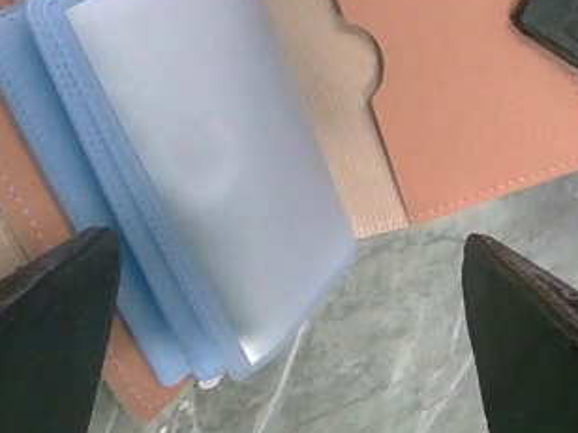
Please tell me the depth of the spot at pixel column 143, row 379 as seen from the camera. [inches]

7.0 in

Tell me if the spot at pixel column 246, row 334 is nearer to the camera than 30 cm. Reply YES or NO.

YES

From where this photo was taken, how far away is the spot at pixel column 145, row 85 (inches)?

5.9 in

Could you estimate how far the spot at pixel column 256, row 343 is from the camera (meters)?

0.170 m

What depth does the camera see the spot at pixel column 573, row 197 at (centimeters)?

31.3 cm

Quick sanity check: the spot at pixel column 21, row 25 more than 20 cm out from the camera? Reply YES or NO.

NO

